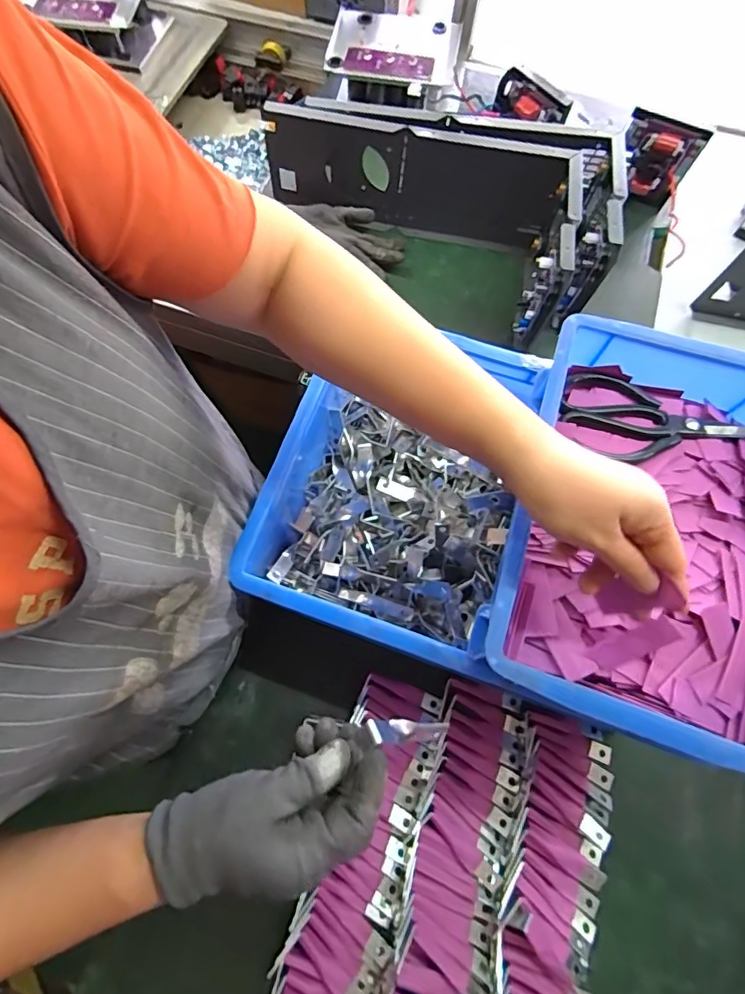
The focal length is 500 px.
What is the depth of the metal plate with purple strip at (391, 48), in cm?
79.7
